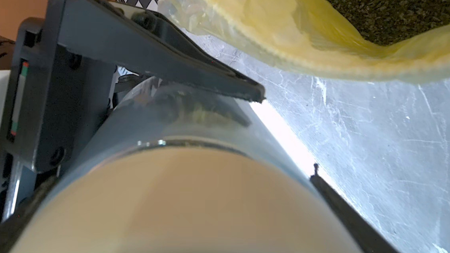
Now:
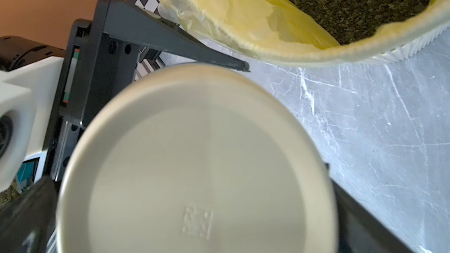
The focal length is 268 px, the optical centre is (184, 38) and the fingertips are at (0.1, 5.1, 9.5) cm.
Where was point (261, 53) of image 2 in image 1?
[288, 62]
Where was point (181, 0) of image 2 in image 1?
out of view
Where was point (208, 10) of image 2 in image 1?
[220, 5]
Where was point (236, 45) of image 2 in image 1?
[256, 50]
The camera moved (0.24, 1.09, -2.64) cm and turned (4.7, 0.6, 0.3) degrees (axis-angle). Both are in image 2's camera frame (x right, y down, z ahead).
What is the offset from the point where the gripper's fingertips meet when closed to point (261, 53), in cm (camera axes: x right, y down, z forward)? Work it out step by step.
Same point in image 1: (288, 62)
Lens distortion: small
Corrected for the turn = (288, 62) rotated by (-4.7, -0.6, -0.3) degrees = (286, 84)
Shift in y = 84 - 53 = 31 px
Pixels from centre = 84 - 38 = 46 px
Depth = (focal length × move down - pixels from centre × move ahead) / shift = (268 × 1.09 - 46 × (-2.64)) / 31 = (292.12 - (-121.44)) / 31 = 413.56 / 31 = 13.3 cm
Right of the camera = (x - centre x) × depth / focal length = (261 - 184) × 13.3 / 268 = 3.8 cm
Down from the camera = (y - centre y) × depth / focal length = (53 - 38) × 13.3 / 268 = 0.7 cm
From the fingertips = (right, down, depth) - fingertips = (3.8, 0.7, 13.3) - (0.1, 5.1, 9.5) = (3.7, -4.4, 3.8) cm
Would closing now pinch that exact spot? no
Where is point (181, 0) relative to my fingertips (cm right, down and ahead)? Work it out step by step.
Same point in image 1: out of view, so can't triangulate
Depth by eye ≈ 17.6 cm
Right of the camera = (x - centre x) × depth / focal length = (181 - 184) × 17.6 / 268 = -0.2 cm
Down from the camera = (y - centre y) × depth / focal length = (0 - 38) × 17.6 / 268 = -2.5 cm
From the fingertips = (right, down, depth) - fingertips = (-0.2, -2.5, 17.6) - (0.1, 5.1, 9.5) = (-0.3, -7.6, 8.1) cm
Would closing now pinch that exact spot? no
